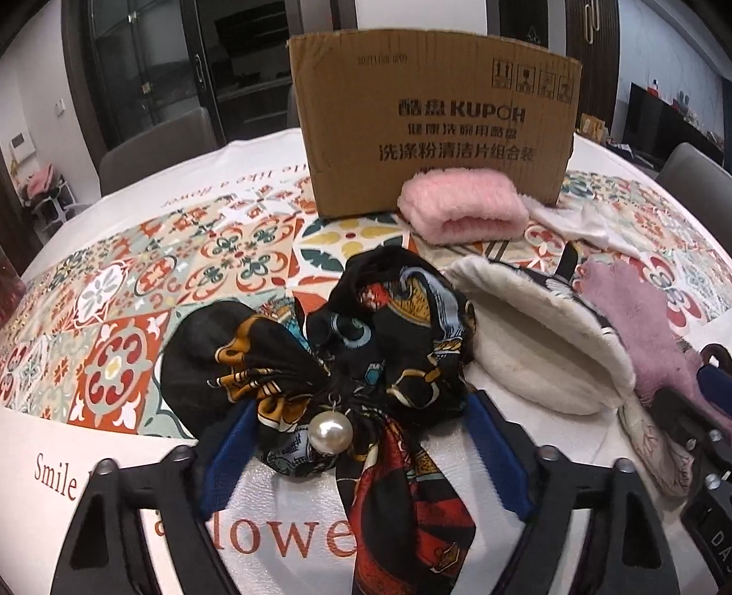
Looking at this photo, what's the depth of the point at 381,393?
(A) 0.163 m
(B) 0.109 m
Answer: B
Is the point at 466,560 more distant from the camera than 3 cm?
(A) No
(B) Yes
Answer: B
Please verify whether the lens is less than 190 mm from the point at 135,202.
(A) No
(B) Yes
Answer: A
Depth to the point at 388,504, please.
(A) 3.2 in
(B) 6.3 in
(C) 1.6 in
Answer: A
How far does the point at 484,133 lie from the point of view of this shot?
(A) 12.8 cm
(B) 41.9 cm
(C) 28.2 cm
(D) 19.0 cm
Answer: D
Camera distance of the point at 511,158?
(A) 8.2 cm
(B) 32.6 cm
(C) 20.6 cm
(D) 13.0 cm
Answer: C
